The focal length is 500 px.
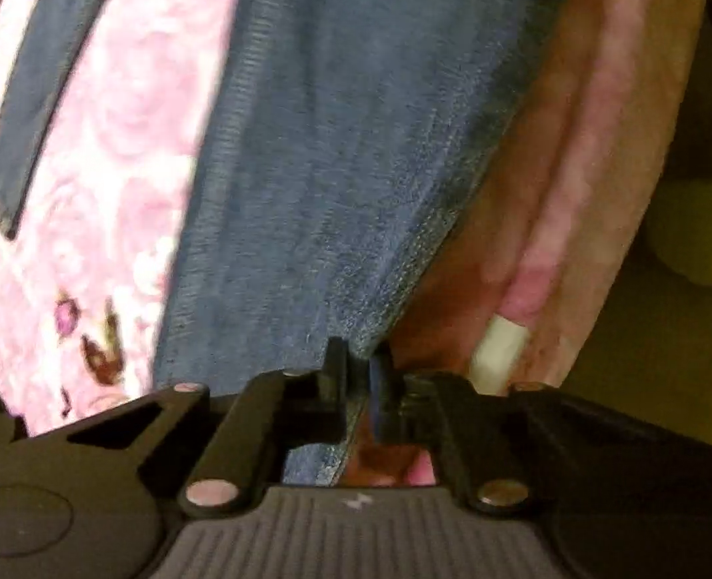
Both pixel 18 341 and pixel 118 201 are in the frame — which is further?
pixel 18 341

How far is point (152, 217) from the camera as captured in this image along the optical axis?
27.9cm

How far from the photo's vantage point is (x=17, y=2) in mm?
417

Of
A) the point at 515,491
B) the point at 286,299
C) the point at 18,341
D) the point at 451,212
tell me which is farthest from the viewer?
the point at 18,341

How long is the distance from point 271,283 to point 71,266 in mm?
229

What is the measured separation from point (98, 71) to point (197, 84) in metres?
0.132

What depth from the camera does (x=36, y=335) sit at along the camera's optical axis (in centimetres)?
38.8

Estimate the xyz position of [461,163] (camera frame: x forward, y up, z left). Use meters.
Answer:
(0.147, 0.039, -0.032)

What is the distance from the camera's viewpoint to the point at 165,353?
0.878 feet

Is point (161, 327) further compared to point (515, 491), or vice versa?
point (161, 327)

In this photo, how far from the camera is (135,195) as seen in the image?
0.288m

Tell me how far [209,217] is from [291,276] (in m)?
0.066

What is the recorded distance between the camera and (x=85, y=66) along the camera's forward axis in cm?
32.3

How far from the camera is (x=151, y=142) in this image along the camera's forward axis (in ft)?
0.907

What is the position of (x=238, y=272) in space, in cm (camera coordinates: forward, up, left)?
(22.2, 0.7, 5.4)

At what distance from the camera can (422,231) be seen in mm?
151

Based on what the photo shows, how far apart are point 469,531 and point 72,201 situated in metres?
0.378

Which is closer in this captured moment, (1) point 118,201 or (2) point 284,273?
(2) point 284,273

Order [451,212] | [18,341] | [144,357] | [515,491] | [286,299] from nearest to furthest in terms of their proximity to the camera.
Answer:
[515,491] < [451,212] < [286,299] < [144,357] < [18,341]

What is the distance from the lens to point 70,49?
33.5cm

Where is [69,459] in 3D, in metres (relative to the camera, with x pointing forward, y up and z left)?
(0.066, -0.028, 0.045)

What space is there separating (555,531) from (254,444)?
0.159 ft

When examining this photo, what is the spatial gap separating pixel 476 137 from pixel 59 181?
0.349 m
